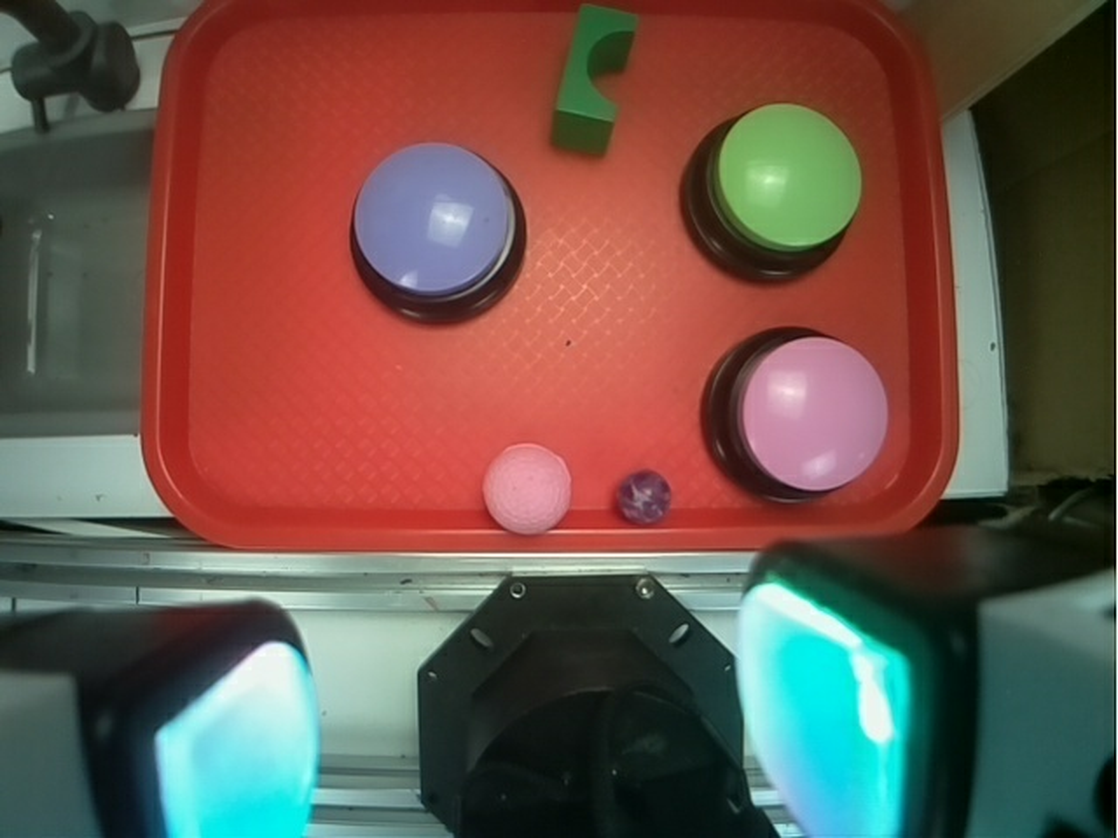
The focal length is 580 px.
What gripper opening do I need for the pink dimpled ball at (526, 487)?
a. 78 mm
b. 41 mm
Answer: b.
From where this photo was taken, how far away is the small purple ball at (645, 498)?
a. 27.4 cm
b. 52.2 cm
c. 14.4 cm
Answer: a.
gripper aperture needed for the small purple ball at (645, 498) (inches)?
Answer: 1.0 in.
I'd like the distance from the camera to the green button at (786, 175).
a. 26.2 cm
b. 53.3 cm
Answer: a.
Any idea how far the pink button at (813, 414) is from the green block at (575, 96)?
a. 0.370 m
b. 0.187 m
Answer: b.
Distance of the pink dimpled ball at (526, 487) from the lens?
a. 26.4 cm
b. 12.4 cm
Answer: a.
